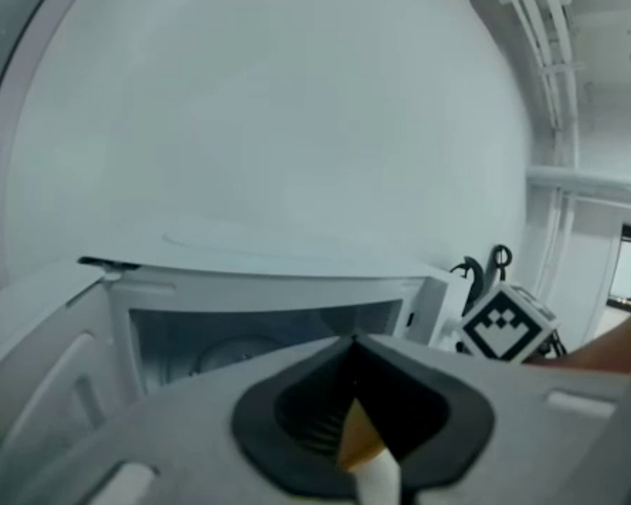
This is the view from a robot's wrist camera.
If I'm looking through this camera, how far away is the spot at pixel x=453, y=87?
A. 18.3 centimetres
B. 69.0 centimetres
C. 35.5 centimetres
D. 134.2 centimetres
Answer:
B. 69.0 centimetres
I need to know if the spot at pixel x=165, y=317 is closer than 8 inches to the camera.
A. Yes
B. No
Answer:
B. No
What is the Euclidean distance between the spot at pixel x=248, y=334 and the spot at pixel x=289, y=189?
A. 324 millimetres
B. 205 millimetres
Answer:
A. 324 millimetres
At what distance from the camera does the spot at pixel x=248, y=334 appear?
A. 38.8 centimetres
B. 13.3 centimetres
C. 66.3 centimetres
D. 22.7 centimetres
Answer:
A. 38.8 centimetres
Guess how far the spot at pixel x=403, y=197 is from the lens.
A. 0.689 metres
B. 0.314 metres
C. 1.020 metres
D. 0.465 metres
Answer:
A. 0.689 metres
